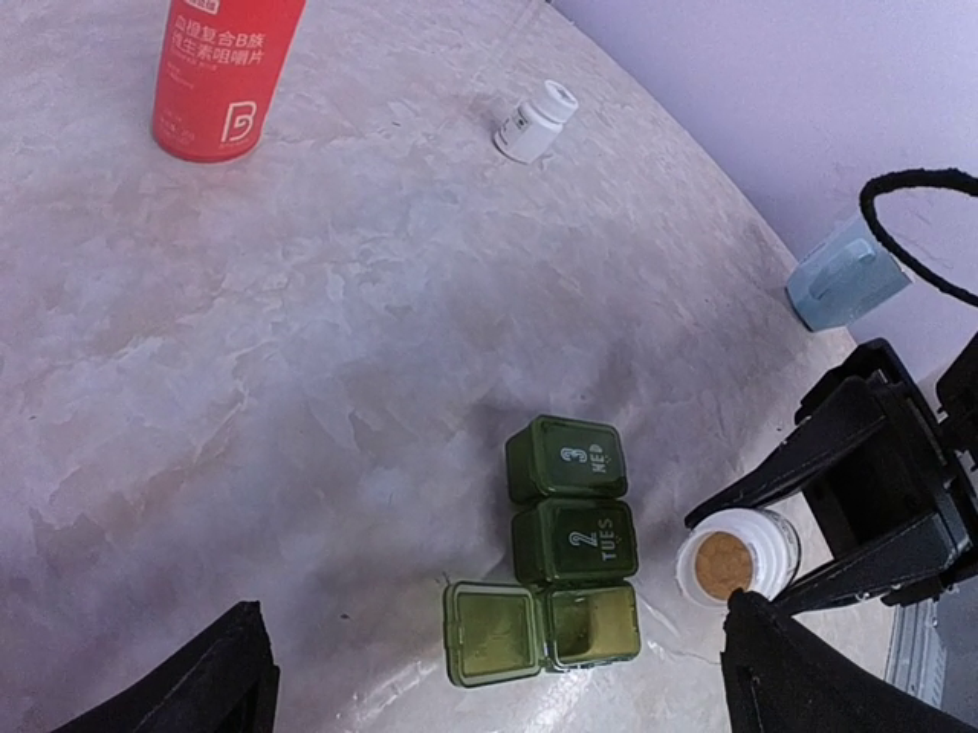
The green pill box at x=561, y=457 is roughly 3 cm across.
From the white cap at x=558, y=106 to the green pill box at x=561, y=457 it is 21 cm.
